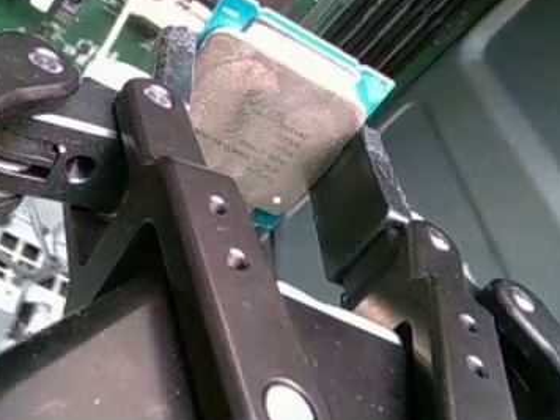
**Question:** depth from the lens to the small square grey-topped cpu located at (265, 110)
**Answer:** About 14.2 cm.

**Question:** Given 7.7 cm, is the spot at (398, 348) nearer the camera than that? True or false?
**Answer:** False

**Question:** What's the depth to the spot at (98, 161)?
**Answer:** Somewhere near 10.1 cm.

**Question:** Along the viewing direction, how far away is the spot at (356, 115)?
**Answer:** Around 14.6 cm.

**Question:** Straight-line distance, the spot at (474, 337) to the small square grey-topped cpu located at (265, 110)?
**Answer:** Approximately 6.8 cm.

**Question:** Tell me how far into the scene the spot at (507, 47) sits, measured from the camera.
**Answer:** Around 24.8 cm.

